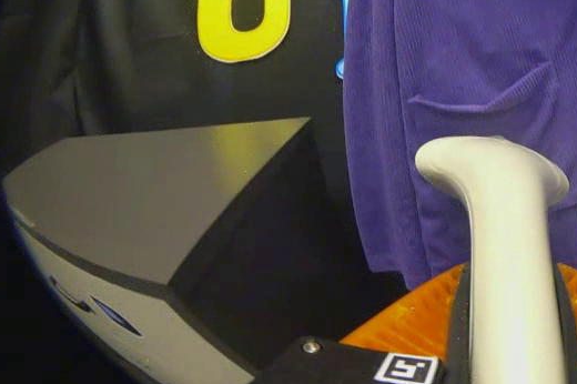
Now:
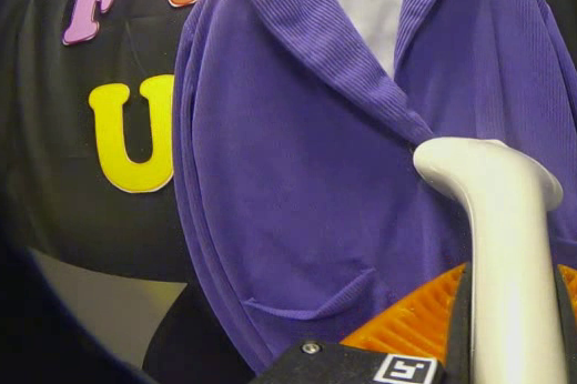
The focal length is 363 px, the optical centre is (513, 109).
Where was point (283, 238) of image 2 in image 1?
[471, 26]
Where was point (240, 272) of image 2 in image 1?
[416, 59]
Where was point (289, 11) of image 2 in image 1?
out of view
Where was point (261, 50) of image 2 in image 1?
out of view
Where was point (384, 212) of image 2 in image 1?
[567, 12]
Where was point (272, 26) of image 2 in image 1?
out of view
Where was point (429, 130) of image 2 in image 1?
out of view
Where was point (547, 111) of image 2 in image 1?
out of view
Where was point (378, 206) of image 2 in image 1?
[563, 7]
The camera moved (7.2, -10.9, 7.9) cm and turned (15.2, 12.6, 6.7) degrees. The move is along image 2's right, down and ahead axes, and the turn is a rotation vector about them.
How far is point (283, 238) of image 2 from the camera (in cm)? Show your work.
In image 1: (471, 26)
Lens distortion: too large to triangulate
Estimated depth ≈ 23.1 cm
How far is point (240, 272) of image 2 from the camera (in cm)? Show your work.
In image 1: (416, 59)
Lens distortion: too large to triangulate
Estimated depth ≈ 20.3 cm
